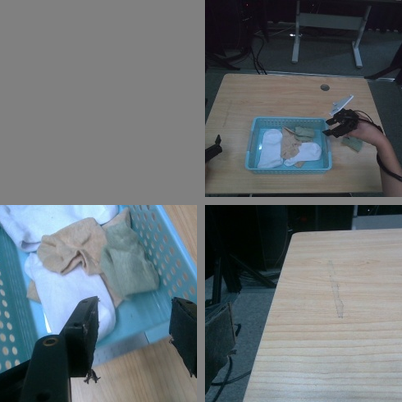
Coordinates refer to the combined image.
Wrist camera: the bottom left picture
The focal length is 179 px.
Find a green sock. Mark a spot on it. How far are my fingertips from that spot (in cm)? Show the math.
Where the fingertips would meet: pixel (131, 313), depth ≈ 11.2 cm
Green sock: pixel (128, 267), depth ≈ 19.1 cm
Forward = object depth - fingertip depth = 19.1 - 11.2 = 7.9 cm
Right of the fingertips ≈ 0.3 cm
Down from the fingertips ≈ -4.5 cm
Distance = √(forward² + right² + down²) = √(7.9² + 0.3² + (-4.5)²) = 9.1 cm
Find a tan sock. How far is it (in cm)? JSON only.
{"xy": [70, 250], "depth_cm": 23.1}
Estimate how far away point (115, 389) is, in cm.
21.0
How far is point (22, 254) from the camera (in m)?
0.259
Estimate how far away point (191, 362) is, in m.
0.078
